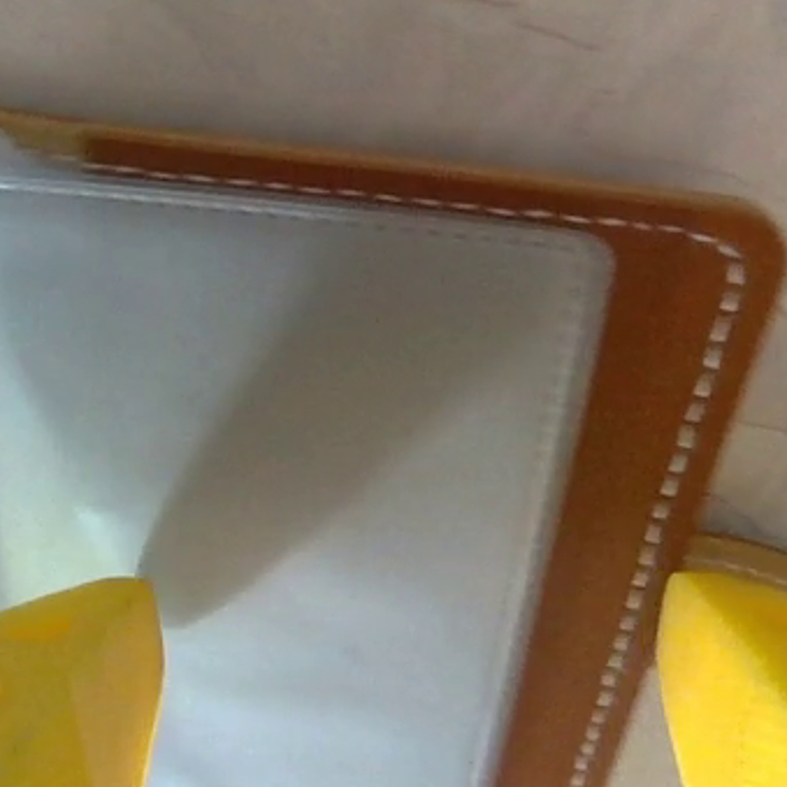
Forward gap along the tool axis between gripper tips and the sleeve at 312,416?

0.009 m.

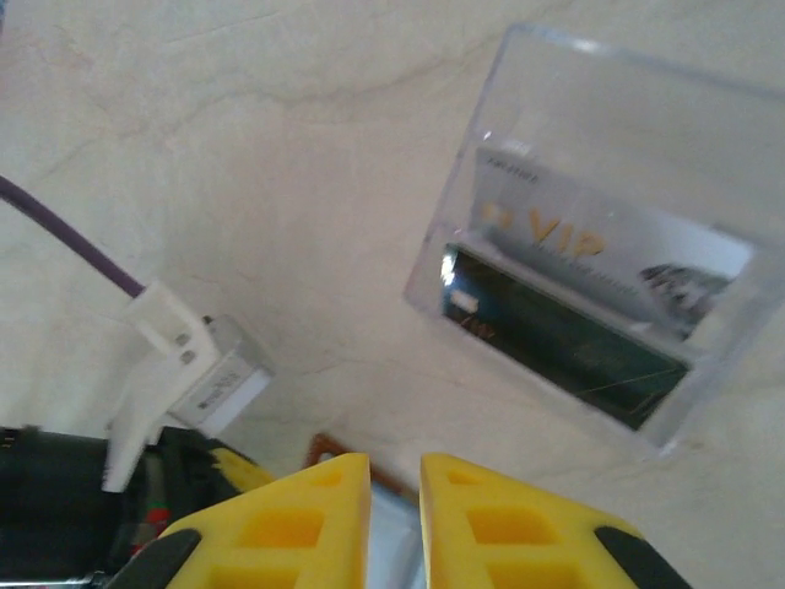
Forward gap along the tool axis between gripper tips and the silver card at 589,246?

0.077 m.

